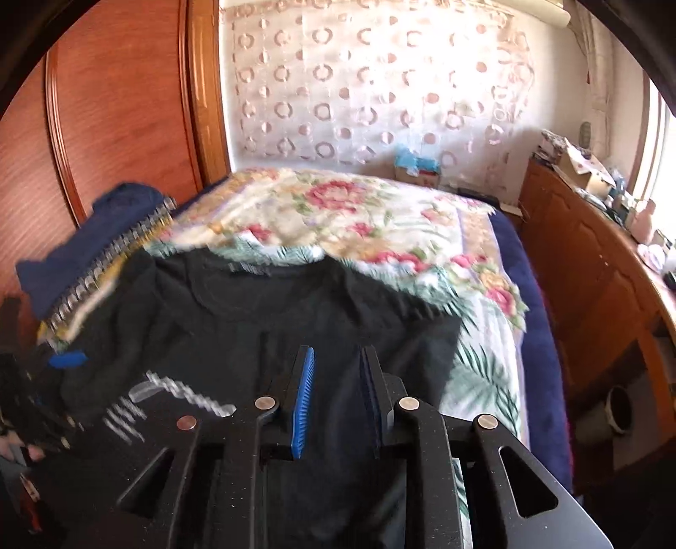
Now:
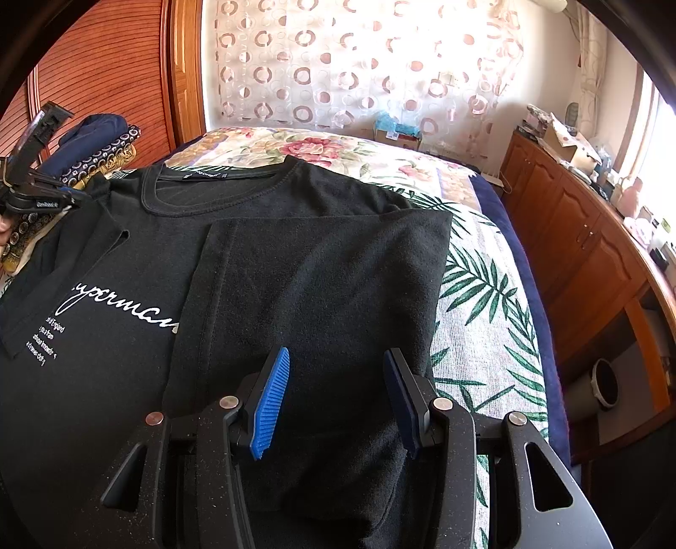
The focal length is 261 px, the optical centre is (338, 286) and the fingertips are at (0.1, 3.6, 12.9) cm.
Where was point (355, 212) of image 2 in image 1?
[385, 322]
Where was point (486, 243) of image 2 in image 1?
[490, 337]
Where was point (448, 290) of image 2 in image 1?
[453, 389]
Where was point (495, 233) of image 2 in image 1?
[500, 323]
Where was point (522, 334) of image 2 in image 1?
[510, 417]
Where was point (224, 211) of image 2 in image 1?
[275, 317]
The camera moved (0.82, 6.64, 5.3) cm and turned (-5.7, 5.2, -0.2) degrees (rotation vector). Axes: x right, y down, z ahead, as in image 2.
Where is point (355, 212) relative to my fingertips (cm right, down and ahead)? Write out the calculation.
Match in image 1: (385, 322)
Lens distortion: small
Corrected for the turn = (385, 322) rotated by (5.7, -5.2, 0.2) degrees = (360, 296)
Disparity in y = 296 - 212 = 84 px
Pixels from centre = 296 - 286 = 10 px
Depth = (focal length * move down - pixels from centre * move ahead) / disparity = (261 * 6.64 - 10 * 5.3) / 84 = (1733.04 - 53) / 84 = 1680.04 / 84 = 20.0 cm
Right of the camera ~ 1.3 cm
Down from the camera ~ -5.9 cm
Offset = (right, down, depth) - fingertips = (1.3, -5.9, 20.0) - (0.1, 3.6, 12.9) = (1.2, -9.5, 7.1) cm
Would the fingertips close on that exact spot? no
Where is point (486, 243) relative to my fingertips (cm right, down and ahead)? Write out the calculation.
Match in image 1: (490, 337)
Lens distortion: too large to triangulate
Estimated depth ~ 20.0 cm
Right of the camera ~ 12.9 cm
Down from the camera ~ -3.8 cm
Offset = (right, down, depth) - fingertips = (12.9, -3.8, 20.0) - (0.1, 3.6, 12.9) = (12.8, -7.4, 7.1) cm
Would the fingertips close on that exact spot? no
